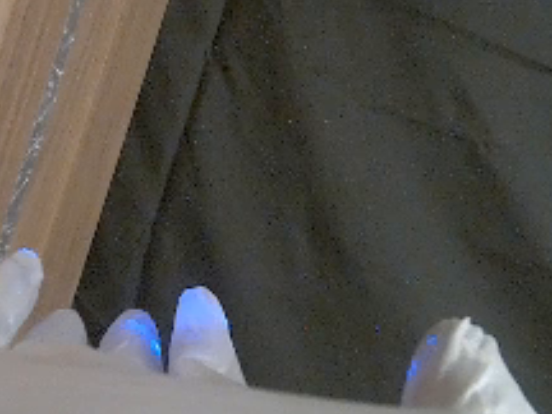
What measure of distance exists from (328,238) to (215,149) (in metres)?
0.135

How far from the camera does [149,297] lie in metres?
0.526

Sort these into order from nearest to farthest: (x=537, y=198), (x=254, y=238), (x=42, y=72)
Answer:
(x=42, y=72) < (x=254, y=238) < (x=537, y=198)

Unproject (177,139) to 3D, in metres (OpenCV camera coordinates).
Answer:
(-0.098, -0.059, 0.548)

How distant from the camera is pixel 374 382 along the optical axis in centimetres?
55.8

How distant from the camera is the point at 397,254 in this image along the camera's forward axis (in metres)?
0.578

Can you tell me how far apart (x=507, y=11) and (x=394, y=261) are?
0.255 meters

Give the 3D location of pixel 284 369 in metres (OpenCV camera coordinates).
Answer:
(0.006, 0.145, 0.543)

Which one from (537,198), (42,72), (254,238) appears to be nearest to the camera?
(42,72)

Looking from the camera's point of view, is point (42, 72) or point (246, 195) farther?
point (246, 195)

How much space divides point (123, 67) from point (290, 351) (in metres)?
0.284

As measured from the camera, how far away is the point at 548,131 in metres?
0.624

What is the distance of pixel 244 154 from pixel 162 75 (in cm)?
10.6

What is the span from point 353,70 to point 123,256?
0.280 m

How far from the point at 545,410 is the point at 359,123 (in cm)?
31.3

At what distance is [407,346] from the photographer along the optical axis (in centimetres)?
56.8

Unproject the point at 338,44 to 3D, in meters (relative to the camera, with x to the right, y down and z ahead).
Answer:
(0.054, -0.143, 0.592)

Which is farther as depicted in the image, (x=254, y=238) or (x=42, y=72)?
(x=254, y=238)

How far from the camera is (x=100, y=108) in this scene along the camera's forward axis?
0.396 meters

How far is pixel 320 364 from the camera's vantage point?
0.550 metres

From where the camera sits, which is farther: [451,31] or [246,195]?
[451,31]

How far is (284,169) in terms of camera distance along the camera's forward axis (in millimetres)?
566

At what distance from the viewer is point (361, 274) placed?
56.9cm
